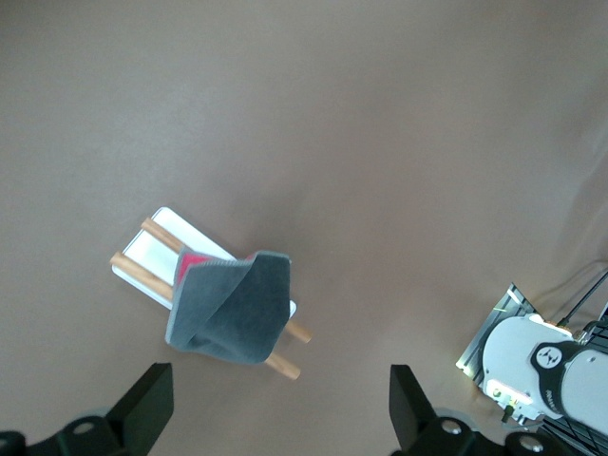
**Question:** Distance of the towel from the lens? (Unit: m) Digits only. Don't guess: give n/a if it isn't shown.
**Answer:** 0.395

